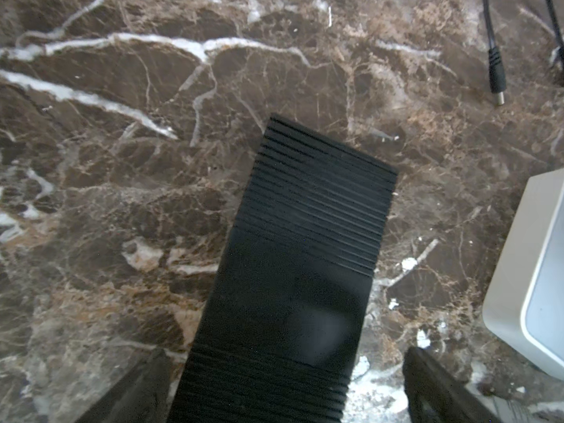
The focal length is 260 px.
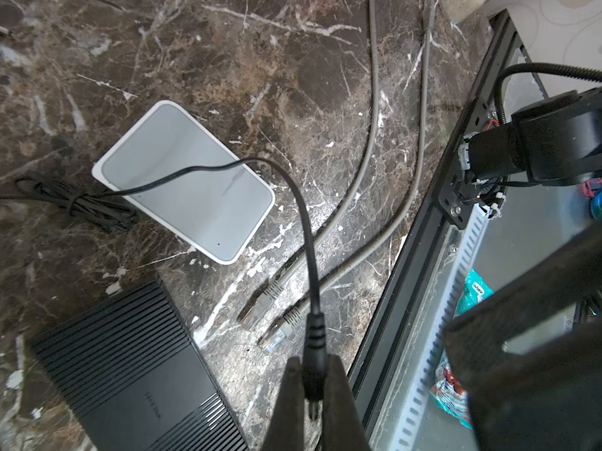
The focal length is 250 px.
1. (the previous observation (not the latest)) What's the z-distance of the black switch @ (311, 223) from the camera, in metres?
about 0.116 m
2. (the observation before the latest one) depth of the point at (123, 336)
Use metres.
about 0.116 m
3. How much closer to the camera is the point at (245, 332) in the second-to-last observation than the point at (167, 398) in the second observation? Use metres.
0.064 m
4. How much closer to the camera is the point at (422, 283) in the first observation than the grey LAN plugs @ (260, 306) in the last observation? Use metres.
0.064 m
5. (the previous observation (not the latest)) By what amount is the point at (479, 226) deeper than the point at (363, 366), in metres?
about 0.028 m
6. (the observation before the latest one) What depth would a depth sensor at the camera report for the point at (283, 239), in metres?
about 0.112 m
